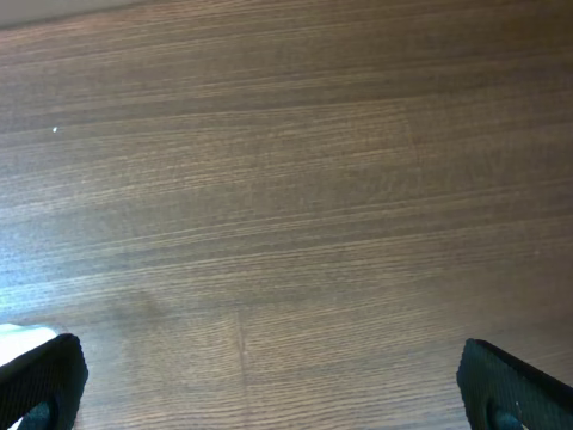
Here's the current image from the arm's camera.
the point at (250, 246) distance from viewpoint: 12 inches
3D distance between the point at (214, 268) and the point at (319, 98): 7 inches
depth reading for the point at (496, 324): 12 inches
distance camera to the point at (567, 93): 14 inches
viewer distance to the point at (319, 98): 13 inches
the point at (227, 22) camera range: 14 inches
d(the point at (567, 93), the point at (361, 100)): 7 inches
